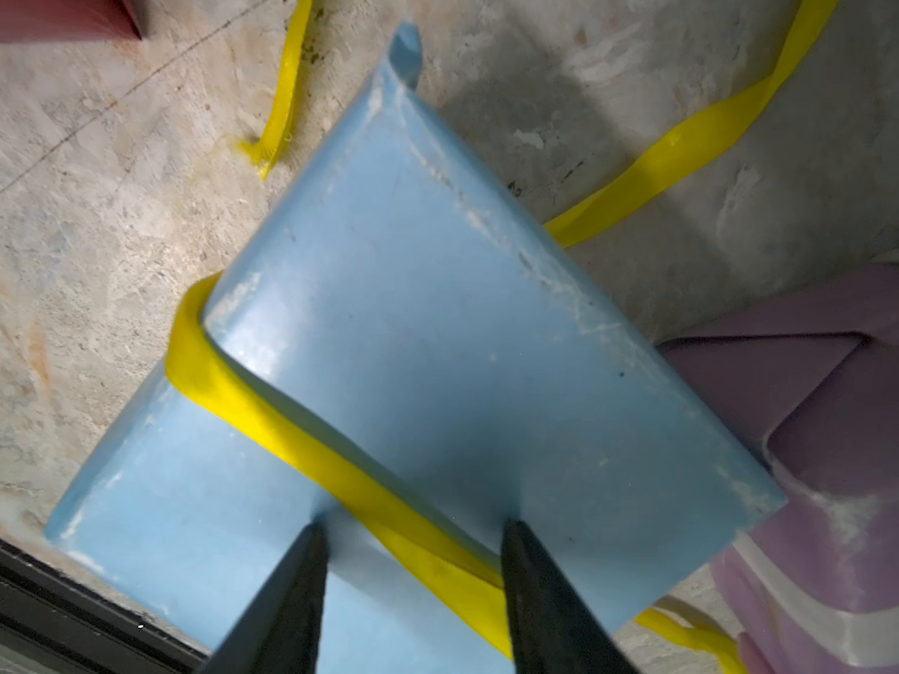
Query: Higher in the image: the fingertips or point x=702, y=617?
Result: The fingertips are higher in the image.
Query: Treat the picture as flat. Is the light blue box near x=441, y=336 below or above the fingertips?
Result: The light blue box near x=441, y=336 appears above the fingertips in the picture.
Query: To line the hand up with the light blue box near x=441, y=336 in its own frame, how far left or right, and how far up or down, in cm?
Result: It's 0.7 centimetres right and 4.9 centimetres up in the gripper's frame.
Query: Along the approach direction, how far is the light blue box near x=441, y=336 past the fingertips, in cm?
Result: About 0.8 centimetres, forward only.
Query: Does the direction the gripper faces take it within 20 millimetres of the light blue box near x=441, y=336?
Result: no
